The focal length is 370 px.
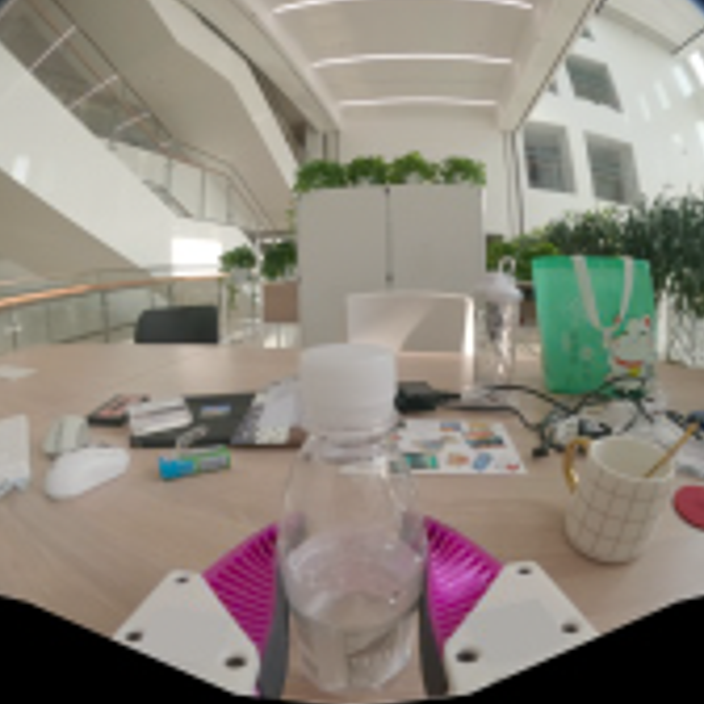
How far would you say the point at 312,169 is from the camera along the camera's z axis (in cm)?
284.0

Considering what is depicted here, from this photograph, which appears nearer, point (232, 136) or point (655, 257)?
point (655, 257)

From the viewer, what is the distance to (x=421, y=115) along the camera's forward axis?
7143 mm

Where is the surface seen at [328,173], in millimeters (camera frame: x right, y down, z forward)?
(-195, -1510, 2836)

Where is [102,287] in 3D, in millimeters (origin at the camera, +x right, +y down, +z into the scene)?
(-2483, -691, 2990)

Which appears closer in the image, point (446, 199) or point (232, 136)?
point (446, 199)

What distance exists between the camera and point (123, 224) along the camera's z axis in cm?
312.2

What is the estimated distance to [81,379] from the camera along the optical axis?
740mm

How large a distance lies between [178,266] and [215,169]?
2.336 metres

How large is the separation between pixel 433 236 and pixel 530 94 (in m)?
5.539

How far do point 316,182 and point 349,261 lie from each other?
774 mm

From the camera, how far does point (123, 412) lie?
1.584ft

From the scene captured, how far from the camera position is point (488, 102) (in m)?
6.470

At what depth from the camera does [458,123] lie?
6979 millimetres

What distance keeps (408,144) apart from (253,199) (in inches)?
149.89

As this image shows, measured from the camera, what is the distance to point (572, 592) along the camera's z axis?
0.565 feet

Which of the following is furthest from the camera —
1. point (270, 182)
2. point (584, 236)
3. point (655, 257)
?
point (270, 182)

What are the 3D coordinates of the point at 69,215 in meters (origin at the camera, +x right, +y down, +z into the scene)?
(-2.547, -1.287, 2.358)

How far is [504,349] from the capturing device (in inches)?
22.90

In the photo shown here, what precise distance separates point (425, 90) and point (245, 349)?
805.3cm

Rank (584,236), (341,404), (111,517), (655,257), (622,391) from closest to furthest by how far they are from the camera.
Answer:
(341,404) → (111,517) → (622,391) → (655,257) → (584,236)

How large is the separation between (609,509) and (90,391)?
87.3 centimetres

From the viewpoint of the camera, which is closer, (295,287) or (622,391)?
(622,391)
